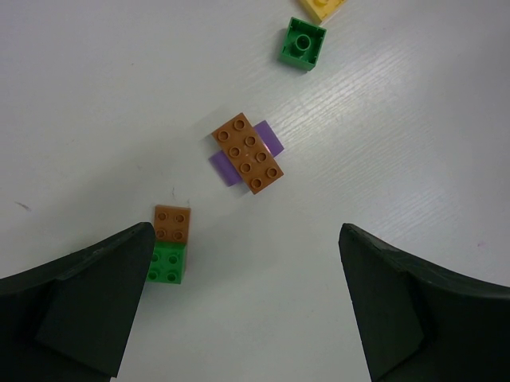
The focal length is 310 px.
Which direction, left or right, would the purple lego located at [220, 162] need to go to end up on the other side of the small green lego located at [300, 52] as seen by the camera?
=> right
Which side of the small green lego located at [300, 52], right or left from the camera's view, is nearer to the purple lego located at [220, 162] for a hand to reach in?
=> left
